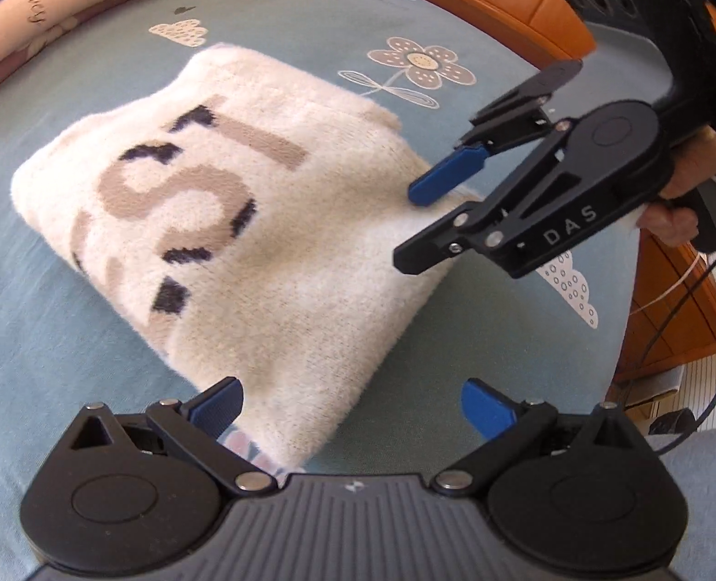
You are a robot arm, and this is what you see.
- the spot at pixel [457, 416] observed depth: 231 millimeters.
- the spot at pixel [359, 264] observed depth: 188 millimeters.
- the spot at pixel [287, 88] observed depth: 214 millimeters.
